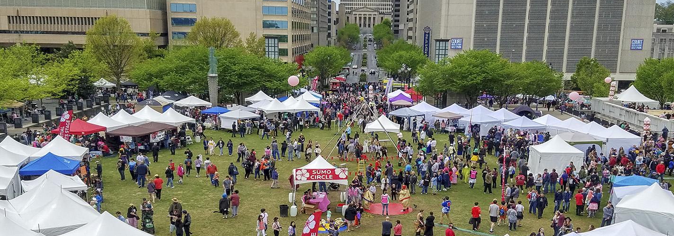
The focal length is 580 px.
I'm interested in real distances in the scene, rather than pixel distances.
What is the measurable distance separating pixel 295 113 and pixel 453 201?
19.1 metres

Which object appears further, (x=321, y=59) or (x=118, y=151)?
(x=321, y=59)

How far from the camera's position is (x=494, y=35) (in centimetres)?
7856

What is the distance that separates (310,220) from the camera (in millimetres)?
13866

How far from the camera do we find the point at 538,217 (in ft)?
68.3

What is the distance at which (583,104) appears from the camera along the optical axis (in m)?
52.4

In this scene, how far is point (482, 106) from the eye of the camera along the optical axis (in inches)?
1420

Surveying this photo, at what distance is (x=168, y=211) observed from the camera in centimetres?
2087

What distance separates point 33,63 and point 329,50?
112ft

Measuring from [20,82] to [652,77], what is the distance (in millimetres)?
49409

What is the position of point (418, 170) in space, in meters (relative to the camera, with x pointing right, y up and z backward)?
(3.56, -2.29, -25.40)

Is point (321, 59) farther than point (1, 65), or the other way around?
point (321, 59)

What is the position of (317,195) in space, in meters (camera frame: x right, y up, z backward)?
(-0.68, -2.79, -20.89)

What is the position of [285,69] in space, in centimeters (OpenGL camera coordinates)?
(-453, 425, -5217)

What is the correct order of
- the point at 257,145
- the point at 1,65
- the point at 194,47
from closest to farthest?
the point at 257,145 < the point at 1,65 < the point at 194,47

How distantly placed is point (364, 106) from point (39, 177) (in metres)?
24.7

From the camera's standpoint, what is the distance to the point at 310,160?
2935 cm

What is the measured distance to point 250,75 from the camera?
158 feet

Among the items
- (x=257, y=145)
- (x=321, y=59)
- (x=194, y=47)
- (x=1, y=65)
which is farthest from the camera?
(x=321, y=59)

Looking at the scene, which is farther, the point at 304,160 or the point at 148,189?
the point at 304,160

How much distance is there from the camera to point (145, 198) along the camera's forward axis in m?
21.4

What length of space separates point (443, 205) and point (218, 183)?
392 inches

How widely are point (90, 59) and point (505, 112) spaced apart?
40.2m
